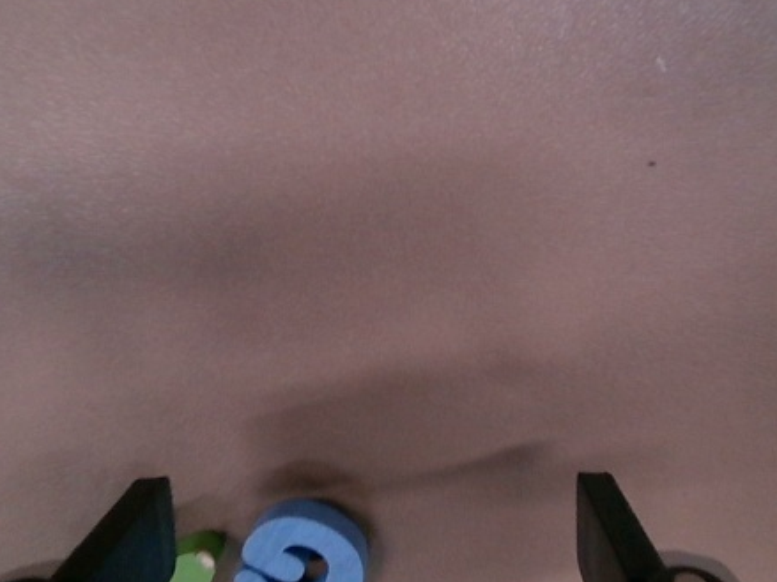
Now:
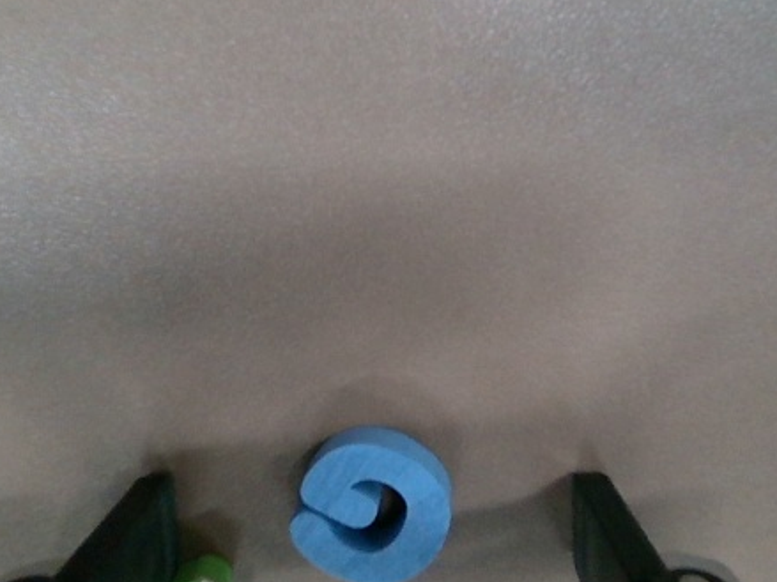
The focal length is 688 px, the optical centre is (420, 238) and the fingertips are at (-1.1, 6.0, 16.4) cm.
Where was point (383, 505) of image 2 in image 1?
[308, 565]
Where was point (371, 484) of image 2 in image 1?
[299, 549]
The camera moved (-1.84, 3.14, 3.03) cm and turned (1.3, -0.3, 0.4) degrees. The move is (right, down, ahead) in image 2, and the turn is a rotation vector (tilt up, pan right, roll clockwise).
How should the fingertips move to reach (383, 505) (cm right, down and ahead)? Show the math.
In image 1: (308, 565)
Lens distortion: small
Corrected for the turn = (308, 565) rotated by (-1.3, 0.3, -0.4) degrees = (313, 585)
Disparity in y = 585 − 505 = 80 px
Pixels from centre = 585 − 238 = 347 px
Depth = (focal length × move down − pixels from centre × move ahead) / disparity = (688 × 3.14 − 347 × 3.03) / 80 = (2160.32 − 1051.41) / 80 = 1108.91 / 80 = 13.9 cm
Right of the camera = (x − centre x) × depth / focal length = (383 − 420) × 13.9 / 688 = -0.7 cm
Down from the camera = (y − centre y) × depth / focal length = (505 − 238) × 13.9 / 688 = 5.4 cm
From the fingertips = (right, down, depth) − fingertips = (-0.7, 5.4, 13.9) − (-1.1, 6.0, 16.4) = (0.4, -0.6, -2.5) cm
Between the fingers? yes
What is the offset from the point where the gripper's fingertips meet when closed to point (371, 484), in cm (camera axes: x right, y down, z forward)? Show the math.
In image 1: (299, 549)
Lens distortion: small
Corrected for the turn = (299, 549) rotated by (-1.3, 0.3, -0.4) degrees = (304, 569)
Disparity in y = 569 − 484 = 85 px
Pixels from centre = 569 − 238 = 331 px
Depth = (focal length × move down − pixels from centre × move ahead) / disparity = (688 × 3.14 − 331 × 3.03) / 85 = (2160.32 − 1002.93) / 85 = 1157.39 / 85 = 13.6 cm
Right of the camera = (x − centre x) × depth / focal length = (371 − 420) × 13.6 / 688 = -1.0 cm
Down from the camera = (y − centre y) × depth / focal length = (484 − 238) × 13.6 / 688 = 4.9 cm
From the fingertips = (right, down, depth) − fingertips = (-1.0, 4.9, 13.6) − (-1.1, 6.0, 16.4) = (0.1, -1.1, -2.8) cm
Between the fingers? maybe
